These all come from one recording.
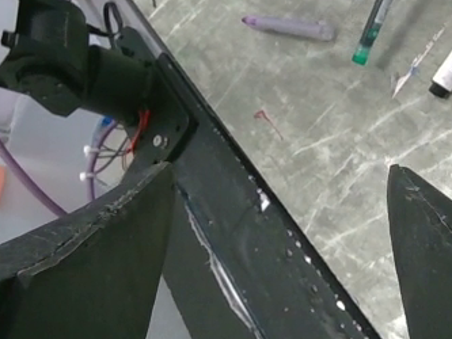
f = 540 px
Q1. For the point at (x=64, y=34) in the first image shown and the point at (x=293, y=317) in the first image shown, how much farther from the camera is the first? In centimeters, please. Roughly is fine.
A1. 10

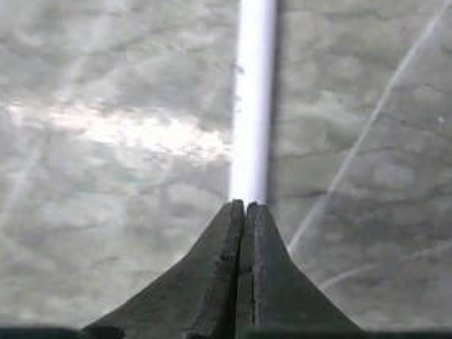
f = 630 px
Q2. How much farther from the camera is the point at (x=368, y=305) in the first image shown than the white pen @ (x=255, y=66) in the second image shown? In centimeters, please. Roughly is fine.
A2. 15

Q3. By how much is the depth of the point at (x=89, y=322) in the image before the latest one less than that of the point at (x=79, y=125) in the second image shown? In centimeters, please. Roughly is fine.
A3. 8

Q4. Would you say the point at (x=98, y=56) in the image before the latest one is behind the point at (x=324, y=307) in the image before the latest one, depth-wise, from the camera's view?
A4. Yes

